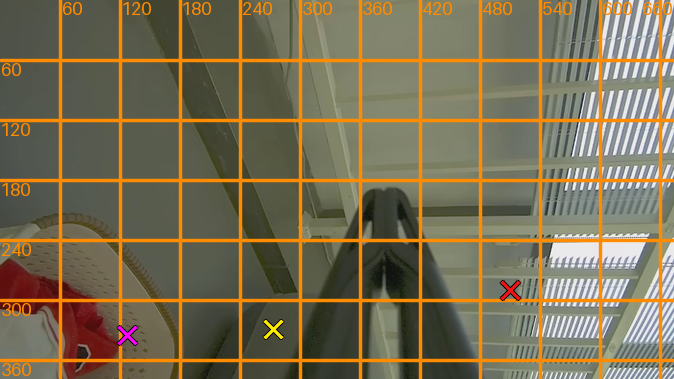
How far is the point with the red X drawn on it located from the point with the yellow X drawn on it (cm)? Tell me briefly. Close to 81.9 cm.
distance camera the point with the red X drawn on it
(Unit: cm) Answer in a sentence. It's about 112.9 cm away.
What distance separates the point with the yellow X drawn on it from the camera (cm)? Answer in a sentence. That's 70.8 cm.
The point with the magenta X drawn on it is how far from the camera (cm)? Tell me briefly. Looks like 48.6 cm.
